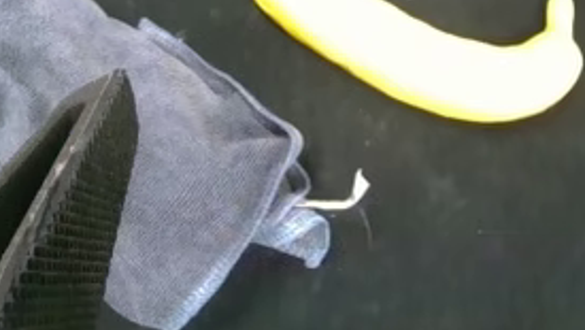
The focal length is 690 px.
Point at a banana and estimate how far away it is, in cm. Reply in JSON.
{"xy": [471, 79], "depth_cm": 31.3}
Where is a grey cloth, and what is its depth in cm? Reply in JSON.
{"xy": [3, 37], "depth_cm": 24.0}
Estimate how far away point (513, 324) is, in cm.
30.6
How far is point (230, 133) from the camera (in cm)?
25.0
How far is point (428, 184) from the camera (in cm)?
31.9
